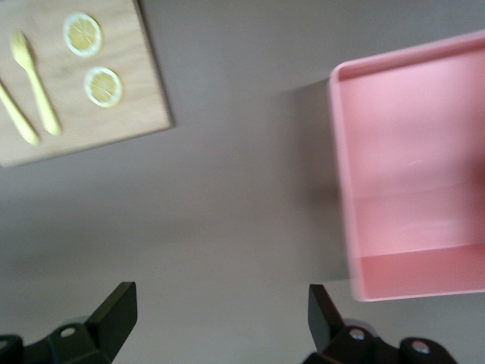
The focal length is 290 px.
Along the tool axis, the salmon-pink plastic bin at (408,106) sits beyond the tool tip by 27.5cm.
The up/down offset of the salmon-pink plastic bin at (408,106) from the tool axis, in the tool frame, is 14.0cm up.
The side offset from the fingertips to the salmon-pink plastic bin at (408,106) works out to 25.2cm to the right.
